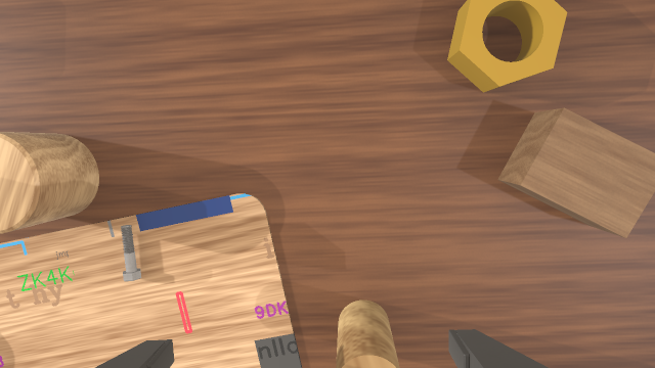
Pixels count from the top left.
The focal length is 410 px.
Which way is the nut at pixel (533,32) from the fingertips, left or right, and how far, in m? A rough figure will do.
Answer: About 0.09 m to the right.
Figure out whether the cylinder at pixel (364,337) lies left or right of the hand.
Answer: From what I can see, right.
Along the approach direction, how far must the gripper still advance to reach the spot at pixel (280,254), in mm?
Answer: That'd be 60 mm.
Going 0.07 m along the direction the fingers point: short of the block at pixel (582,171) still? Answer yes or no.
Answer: No
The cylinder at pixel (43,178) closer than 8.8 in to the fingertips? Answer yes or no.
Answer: Yes
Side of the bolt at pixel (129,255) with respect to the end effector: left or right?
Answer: That's left.
